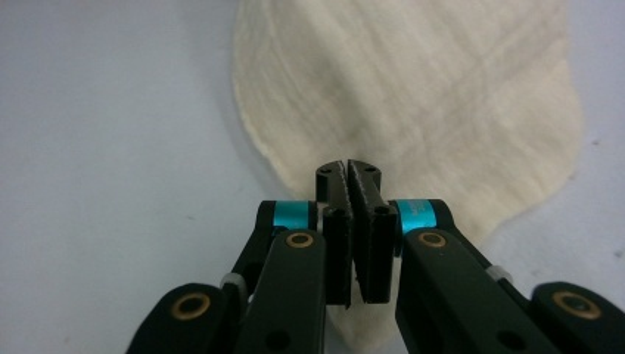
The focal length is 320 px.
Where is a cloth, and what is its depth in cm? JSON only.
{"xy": [417, 86], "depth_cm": 11.5}
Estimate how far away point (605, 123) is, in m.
0.121
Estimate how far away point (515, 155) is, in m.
0.117
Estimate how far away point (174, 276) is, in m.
0.106
